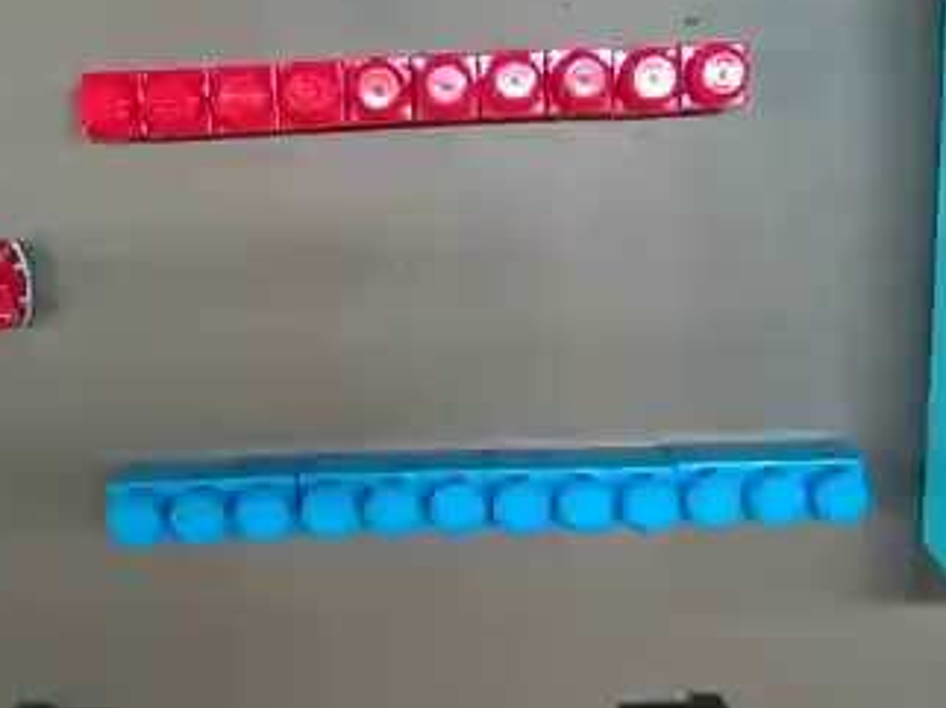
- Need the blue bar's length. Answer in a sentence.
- Measured along its longest side, the blue bar is about 38.0cm.
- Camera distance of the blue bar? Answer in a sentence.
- The distance between the lens and the blue bar is 56.7cm.
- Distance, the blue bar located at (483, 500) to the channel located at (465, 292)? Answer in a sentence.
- Going straight from the blue bar to the channel covers 10.7cm.
